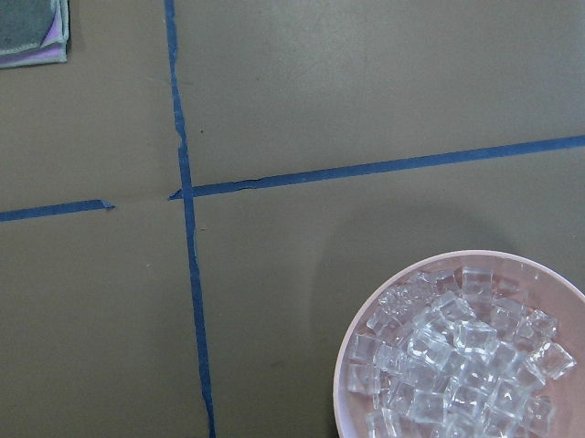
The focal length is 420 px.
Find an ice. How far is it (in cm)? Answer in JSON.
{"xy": [553, 360], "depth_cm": 33.2}
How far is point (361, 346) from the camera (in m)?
0.344
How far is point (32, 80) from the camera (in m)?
0.429
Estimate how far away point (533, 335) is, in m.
0.337
